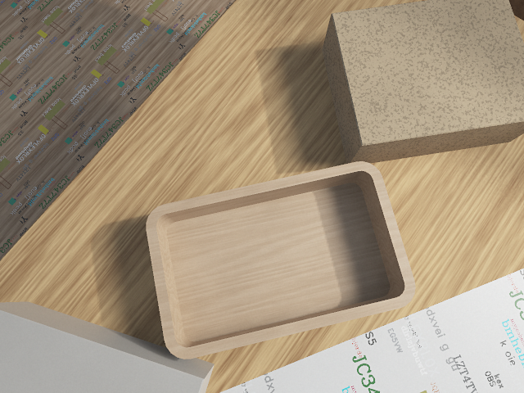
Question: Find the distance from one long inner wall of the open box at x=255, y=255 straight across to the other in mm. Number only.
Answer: 91

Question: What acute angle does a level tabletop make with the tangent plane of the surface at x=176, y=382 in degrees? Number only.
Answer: 0

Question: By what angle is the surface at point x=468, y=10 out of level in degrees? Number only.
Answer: 0

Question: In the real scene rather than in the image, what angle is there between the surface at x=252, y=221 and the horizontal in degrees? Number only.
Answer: 0

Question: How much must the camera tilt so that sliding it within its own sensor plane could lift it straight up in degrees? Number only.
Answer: 76

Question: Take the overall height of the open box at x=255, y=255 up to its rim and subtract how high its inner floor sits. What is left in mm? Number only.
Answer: 33

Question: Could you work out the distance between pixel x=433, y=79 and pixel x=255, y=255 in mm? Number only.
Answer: 186

